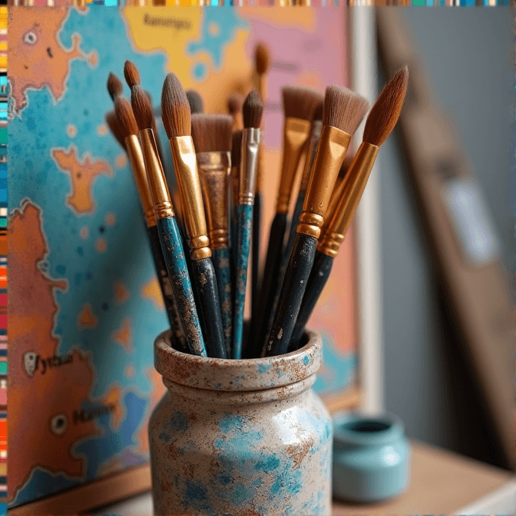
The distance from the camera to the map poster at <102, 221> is 19.9 inches.
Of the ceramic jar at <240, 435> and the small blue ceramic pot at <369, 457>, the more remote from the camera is the small blue ceramic pot.
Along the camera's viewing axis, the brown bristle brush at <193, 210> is 17.2 inches out.
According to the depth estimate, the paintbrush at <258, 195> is 19.1 inches from the camera.
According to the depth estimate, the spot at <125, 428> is 20.5 inches from the camera.
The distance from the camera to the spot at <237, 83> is 21.9 inches.
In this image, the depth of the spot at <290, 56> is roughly 23.1 inches.
